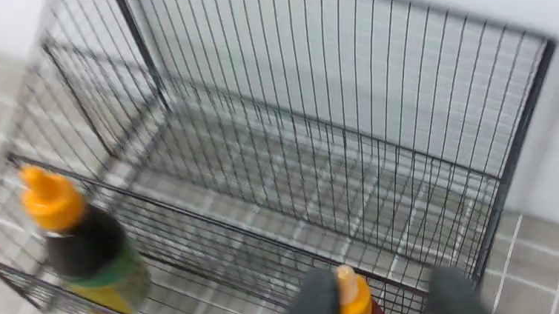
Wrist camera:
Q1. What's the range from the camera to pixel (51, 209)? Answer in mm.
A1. 448 mm

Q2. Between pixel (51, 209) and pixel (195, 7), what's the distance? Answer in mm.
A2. 213 mm

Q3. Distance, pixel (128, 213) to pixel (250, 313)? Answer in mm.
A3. 169 mm

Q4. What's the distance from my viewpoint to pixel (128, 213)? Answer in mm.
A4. 692 mm

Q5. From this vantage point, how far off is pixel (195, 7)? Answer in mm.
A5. 571 mm

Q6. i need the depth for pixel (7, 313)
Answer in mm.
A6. 658 mm

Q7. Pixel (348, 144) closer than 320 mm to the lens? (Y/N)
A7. N

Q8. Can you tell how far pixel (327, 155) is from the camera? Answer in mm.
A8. 683 mm

